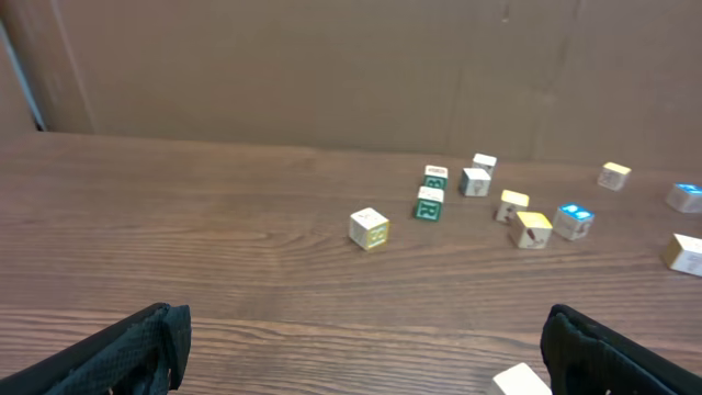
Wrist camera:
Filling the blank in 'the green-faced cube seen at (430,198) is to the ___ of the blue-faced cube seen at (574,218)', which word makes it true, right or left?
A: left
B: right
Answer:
A
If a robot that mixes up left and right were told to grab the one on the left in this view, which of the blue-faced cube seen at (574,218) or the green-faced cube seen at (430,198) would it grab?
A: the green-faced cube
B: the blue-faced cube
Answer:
B
